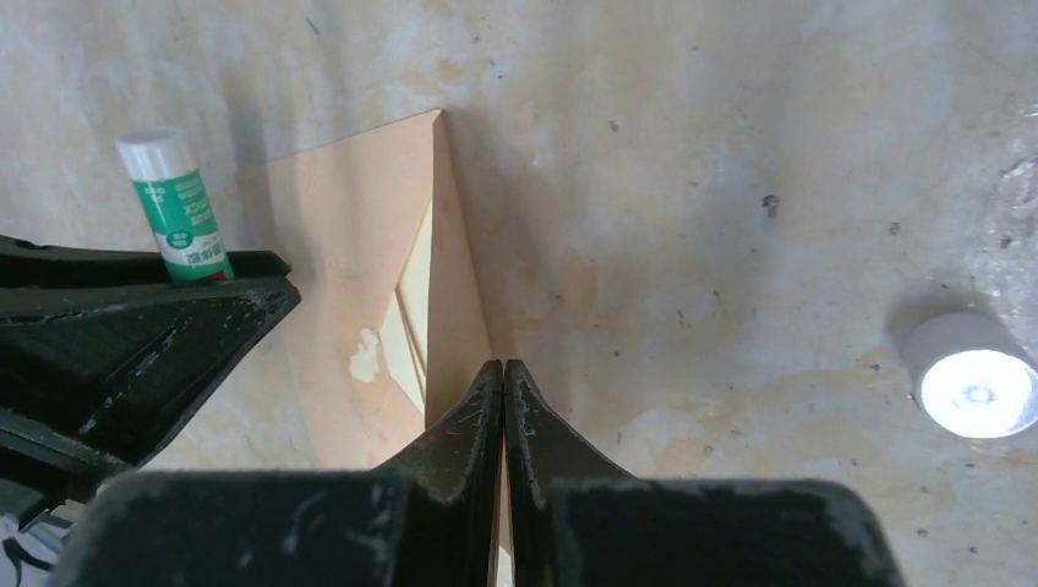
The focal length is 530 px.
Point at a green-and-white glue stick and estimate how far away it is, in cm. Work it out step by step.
Position in the image: (157, 153)
Endpoints: (147, 129), (201, 279)
Size in the image = √((201 - 147)² + (279 - 129)²) = 159 px
True size ≈ 5.0 cm
Distance = focal length · true size / size in the image = 530 · 5.0 / 159 = 16.7 cm
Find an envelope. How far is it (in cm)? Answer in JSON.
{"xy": [351, 202], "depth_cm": 19.3}
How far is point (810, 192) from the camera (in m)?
0.121
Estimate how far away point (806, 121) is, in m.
0.118
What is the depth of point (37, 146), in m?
0.305
